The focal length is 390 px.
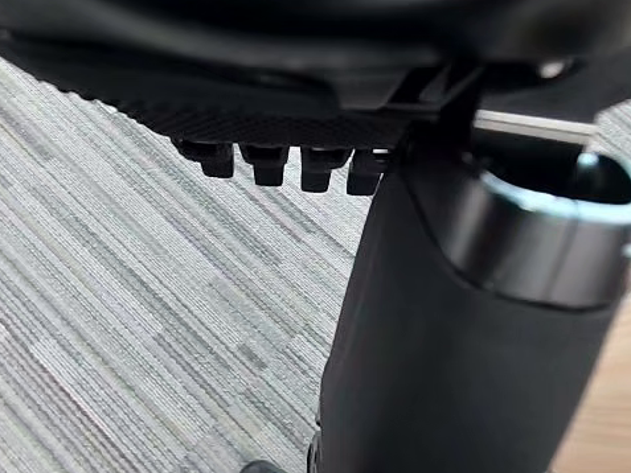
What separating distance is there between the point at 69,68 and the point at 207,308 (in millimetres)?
566

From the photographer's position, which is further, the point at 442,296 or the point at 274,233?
the point at 274,233

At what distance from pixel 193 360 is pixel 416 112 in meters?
0.566

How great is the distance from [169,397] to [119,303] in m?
0.153

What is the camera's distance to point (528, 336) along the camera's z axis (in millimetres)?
46

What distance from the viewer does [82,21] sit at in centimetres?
4.2

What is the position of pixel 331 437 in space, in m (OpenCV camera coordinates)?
(0.003, 0.035, 0.068)

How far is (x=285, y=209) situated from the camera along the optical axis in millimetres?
662

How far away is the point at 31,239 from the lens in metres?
0.571

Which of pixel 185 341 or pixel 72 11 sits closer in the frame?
pixel 72 11

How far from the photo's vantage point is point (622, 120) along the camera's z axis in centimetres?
86.2

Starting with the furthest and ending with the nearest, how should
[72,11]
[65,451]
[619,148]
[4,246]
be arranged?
[619,148] → [4,246] → [65,451] → [72,11]

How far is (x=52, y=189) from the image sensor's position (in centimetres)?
60.3

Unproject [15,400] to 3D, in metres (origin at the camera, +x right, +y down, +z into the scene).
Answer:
(-0.392, 0.215, 0.498)

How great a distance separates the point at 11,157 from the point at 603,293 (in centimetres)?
77.7

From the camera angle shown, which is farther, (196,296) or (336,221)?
(336,221)

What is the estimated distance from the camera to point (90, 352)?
534mm

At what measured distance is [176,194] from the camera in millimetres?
637

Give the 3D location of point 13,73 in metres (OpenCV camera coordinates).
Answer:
(-0.524, -0.284, 0.662)

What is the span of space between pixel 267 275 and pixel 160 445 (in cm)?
27.1

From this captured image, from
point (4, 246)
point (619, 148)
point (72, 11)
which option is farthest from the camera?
point (619, 148)

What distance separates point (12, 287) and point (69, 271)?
2.98 inches

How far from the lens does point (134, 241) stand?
0.598m
